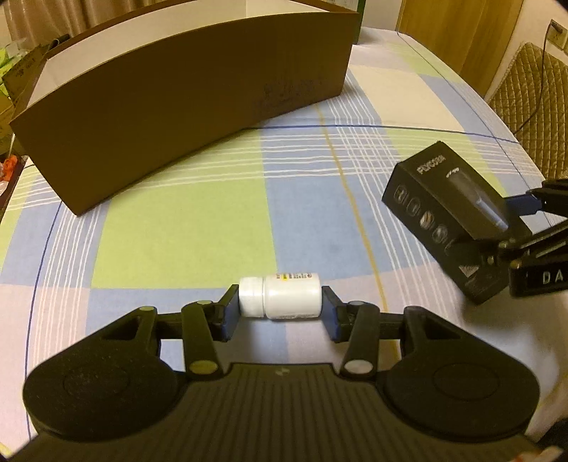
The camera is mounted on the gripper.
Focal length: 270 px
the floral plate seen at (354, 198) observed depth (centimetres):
Floral plate not found
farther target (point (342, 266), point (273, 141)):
point (273, 141)
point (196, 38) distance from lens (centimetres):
15.0
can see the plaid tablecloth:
True
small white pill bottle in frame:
True
